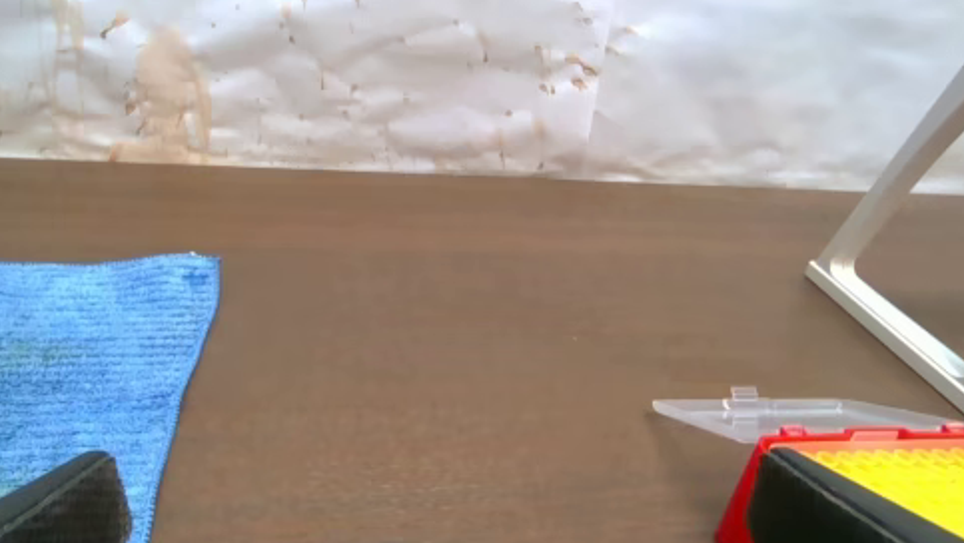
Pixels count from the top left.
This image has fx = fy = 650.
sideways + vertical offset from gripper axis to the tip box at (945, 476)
8.1 in right, 4.9 in down.
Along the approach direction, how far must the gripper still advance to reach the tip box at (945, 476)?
Approx. 5.4 in.
